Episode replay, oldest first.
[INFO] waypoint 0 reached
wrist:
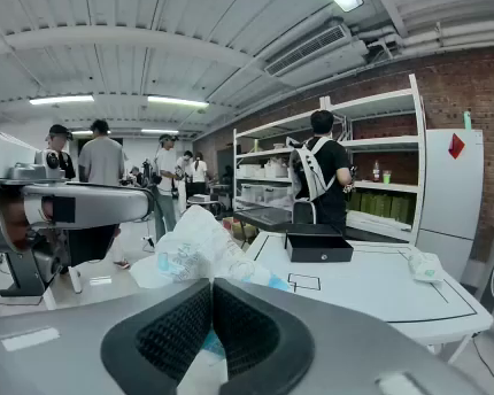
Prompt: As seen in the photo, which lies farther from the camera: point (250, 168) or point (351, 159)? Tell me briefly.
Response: That's point (250, 168).

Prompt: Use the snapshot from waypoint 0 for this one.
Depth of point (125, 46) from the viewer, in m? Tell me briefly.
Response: It's about 1.5m away.

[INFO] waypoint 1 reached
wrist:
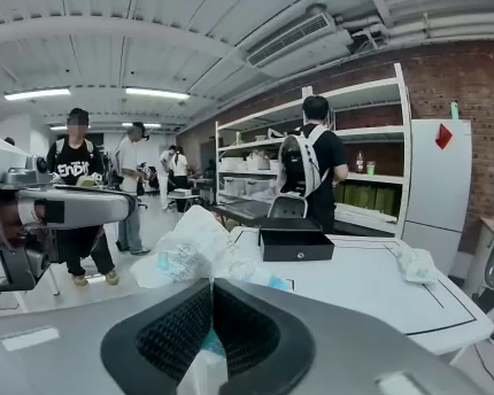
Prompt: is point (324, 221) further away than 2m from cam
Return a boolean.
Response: false

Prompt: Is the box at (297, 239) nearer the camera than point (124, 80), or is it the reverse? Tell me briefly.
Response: The box at (297, 239) is closest.

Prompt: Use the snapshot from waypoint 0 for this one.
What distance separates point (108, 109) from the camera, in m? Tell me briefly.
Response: That's 3.3m.

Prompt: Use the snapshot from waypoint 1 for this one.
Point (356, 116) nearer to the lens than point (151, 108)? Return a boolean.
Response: true

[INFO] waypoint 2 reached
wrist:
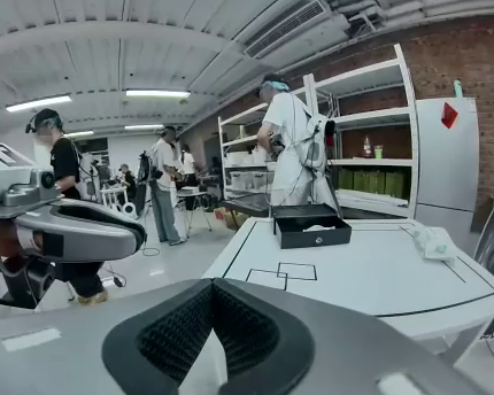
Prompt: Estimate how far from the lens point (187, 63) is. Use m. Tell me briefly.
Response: About 2.4m from the camera.

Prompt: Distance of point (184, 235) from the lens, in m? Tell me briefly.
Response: Roughly 2.5m.

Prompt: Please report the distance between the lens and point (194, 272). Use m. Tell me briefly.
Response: It's roughly 1.7m from the lens.

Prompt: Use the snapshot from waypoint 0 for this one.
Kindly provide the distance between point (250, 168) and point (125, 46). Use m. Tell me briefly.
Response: About 2.8m, straight-line.

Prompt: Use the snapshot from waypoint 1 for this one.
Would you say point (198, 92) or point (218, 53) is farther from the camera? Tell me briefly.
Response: Point (198, 92) is deeper.

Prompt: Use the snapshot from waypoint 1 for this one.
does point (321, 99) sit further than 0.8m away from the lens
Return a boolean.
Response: true

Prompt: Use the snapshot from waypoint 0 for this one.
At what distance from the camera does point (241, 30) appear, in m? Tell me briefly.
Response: It's roughly 1.7m from the lens.

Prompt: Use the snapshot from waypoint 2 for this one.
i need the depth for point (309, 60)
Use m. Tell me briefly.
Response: The depth is 2.2m.

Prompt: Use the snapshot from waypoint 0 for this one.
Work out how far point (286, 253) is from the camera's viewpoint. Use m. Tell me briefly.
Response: It's roughly 0.7m from the lens.

